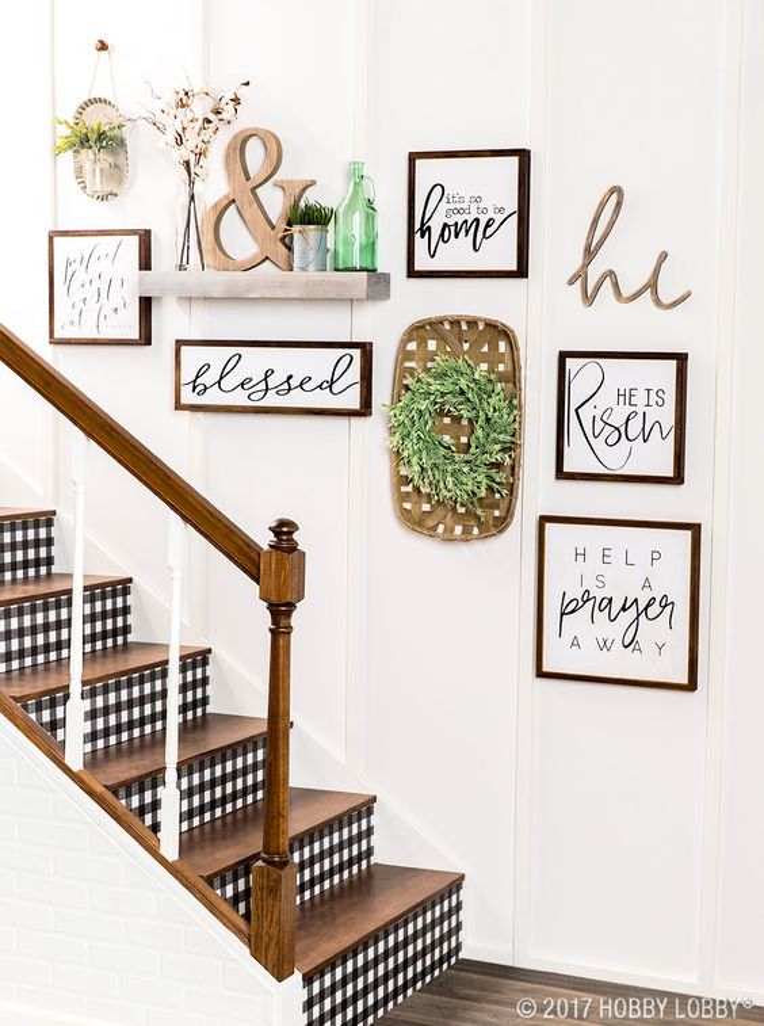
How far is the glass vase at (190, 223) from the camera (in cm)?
404.7
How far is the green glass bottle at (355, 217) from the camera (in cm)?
382.8
